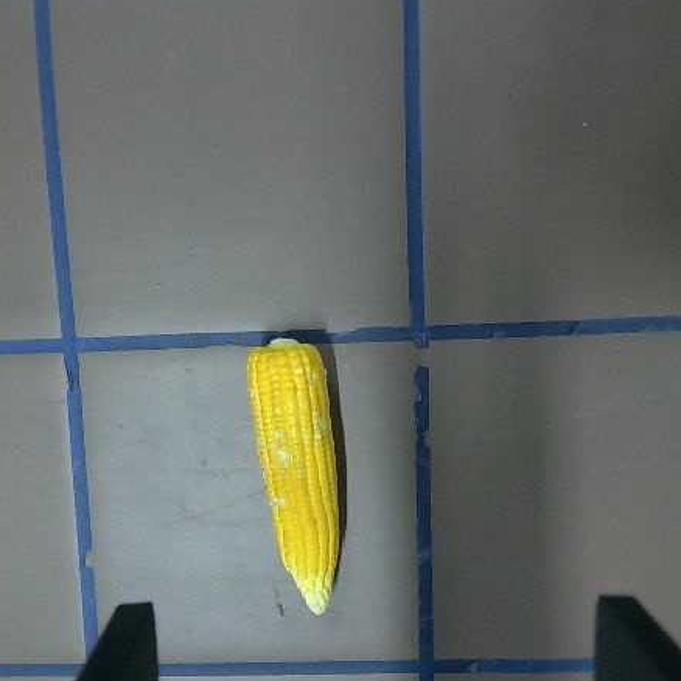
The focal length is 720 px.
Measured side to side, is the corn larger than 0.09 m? No.
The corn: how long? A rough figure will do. 0.19 m.
